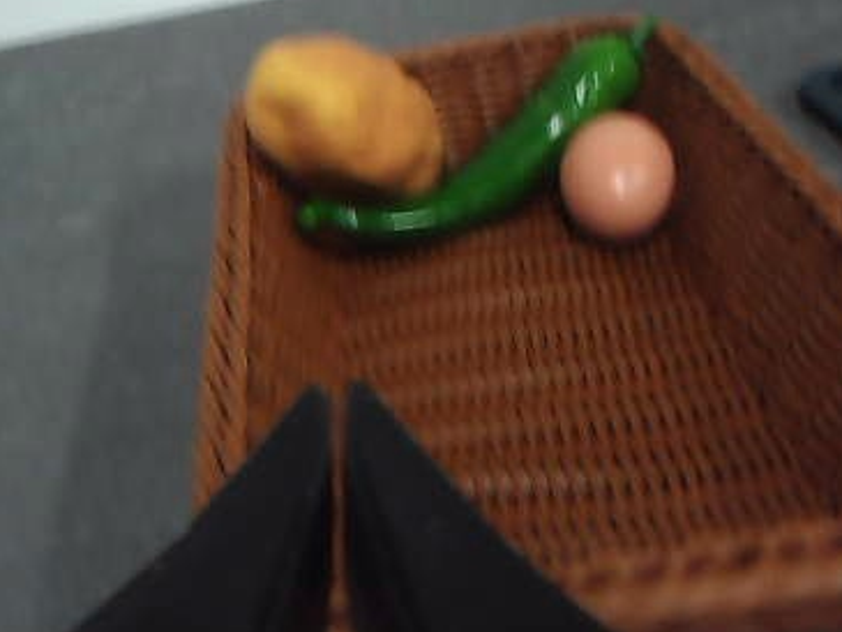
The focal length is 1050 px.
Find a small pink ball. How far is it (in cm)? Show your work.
Pixel: (619, 176)
Edges: (617, 111), (617, 241)
Apparent span = 241 − 111 = 130 px
Actual span ≈ 5.1 cm
Distance from the camera = focal length × actual span / apparent span = 1050 × 5.1 / 130 = 41.2 cm
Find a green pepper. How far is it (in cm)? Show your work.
Pixel: (494, 153)
Edges: (353, 238), (639, 70)
Apparent span = √((639 − 353)² + (238 − 70)²) = 332 px
Actual span ≈ 13.6 cm
Distance from the camera = focal length × actual span / apparent span = 1050 × 13.6 / 332 = 43.0 cm
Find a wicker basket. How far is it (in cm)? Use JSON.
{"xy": [737, 397], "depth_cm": 32.6}
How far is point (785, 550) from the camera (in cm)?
21.6
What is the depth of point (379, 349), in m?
0.372
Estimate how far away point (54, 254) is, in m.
0.478
